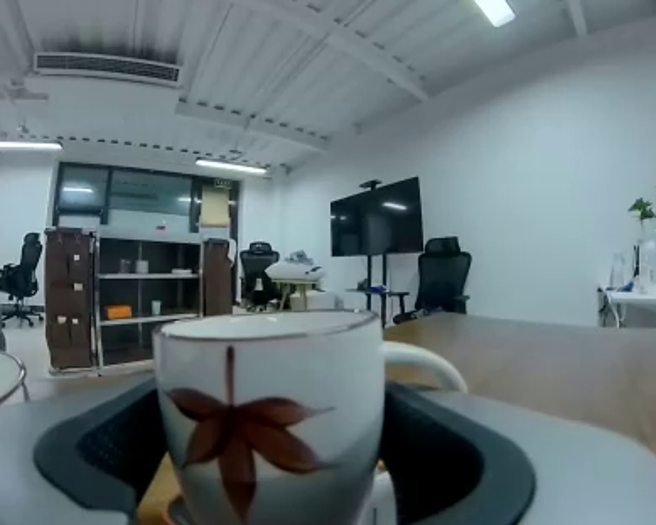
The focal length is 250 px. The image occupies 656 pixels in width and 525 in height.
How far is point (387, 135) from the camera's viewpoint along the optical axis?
3103mm

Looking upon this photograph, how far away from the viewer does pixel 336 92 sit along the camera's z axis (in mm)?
2769

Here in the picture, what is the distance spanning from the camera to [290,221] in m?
4.714

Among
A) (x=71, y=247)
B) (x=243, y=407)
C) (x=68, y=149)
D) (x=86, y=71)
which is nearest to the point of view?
(x=243, y=407)

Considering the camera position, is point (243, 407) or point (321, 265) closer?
point (243, 407)

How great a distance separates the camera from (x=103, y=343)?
55.91 inches

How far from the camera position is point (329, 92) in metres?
2.754

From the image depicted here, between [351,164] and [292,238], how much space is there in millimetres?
1757

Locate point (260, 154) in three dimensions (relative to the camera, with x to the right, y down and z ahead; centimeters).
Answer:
(-116.6, -196.5, 424.7)

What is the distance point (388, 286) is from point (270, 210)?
115.07 inches

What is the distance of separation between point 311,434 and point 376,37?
2.841 metres

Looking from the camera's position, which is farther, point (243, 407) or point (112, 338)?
point (112, 338)

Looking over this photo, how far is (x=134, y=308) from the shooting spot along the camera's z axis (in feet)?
5.295

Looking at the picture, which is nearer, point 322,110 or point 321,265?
point 322,110

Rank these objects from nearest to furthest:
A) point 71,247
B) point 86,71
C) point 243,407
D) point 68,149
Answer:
point 243,407
point 71,247
point 86,71
point 68,149

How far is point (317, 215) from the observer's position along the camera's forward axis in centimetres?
406.4

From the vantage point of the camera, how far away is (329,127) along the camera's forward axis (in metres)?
3.614

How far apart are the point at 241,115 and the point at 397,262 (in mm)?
2796

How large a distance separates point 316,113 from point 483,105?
81.33 inches

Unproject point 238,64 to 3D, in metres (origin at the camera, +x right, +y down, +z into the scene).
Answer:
(-0.839, -2.067, 2.118)

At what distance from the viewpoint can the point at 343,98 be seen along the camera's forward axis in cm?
291.4

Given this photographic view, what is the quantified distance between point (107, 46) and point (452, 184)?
12.043 ft

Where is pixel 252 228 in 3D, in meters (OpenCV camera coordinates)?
(-1.429, -0.649, 4.642)
